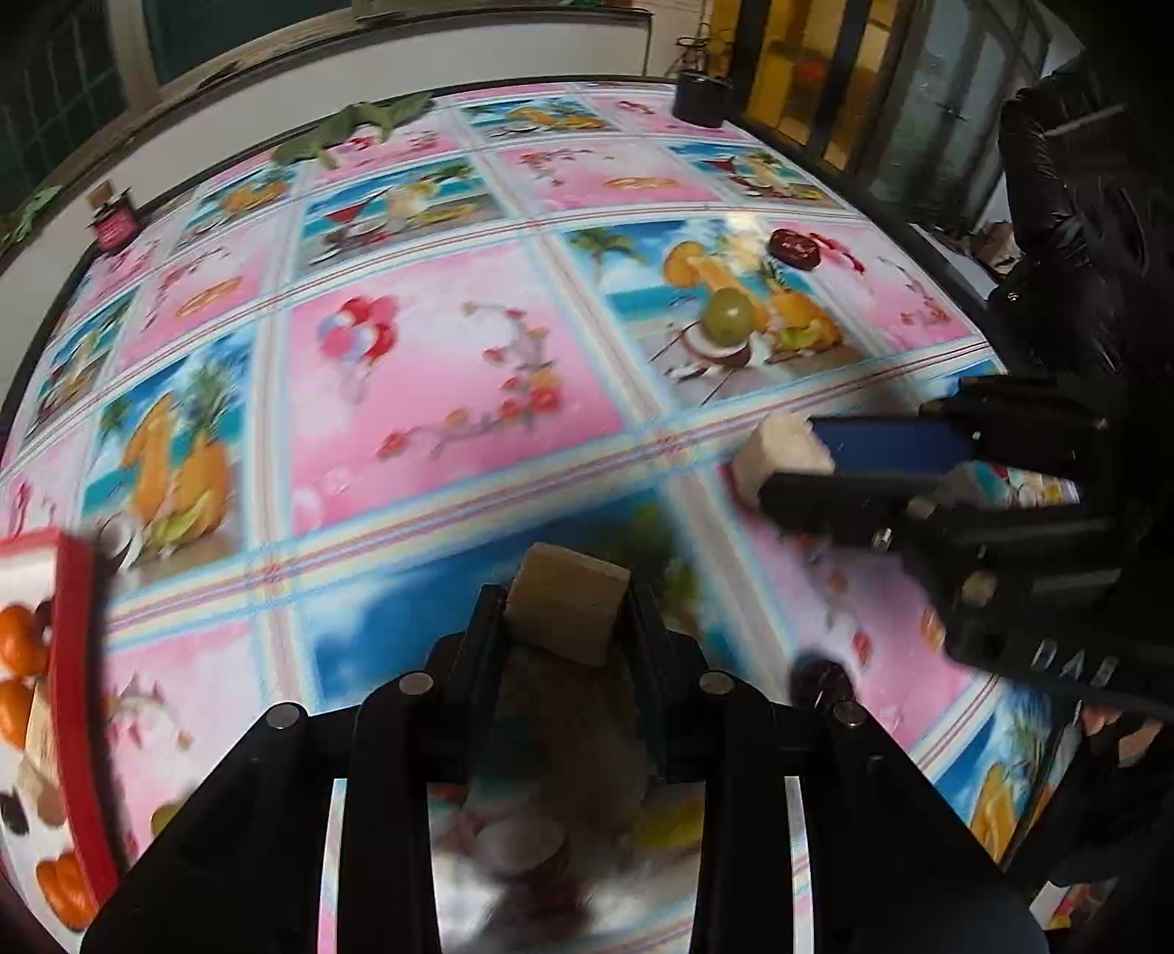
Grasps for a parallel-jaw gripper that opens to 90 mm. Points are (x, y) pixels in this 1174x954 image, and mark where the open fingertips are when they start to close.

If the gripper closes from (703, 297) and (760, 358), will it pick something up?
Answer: Yes

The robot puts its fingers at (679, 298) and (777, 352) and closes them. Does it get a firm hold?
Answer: Yes

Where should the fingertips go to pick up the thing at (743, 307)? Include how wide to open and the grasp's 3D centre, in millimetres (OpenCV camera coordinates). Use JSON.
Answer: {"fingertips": [[679, 307], [771, 349]], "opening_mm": 45, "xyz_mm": [71, -67, 181]}

